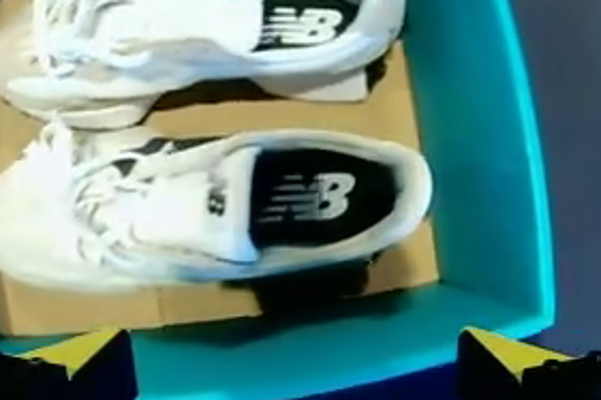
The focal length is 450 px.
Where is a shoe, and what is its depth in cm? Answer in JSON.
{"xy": [99, 212], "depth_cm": 22.5}
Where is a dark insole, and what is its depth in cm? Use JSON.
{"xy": [298, 18], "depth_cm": 29.3}
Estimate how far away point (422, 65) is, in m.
0.32
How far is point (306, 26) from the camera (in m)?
0.29
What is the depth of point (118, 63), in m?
0.22
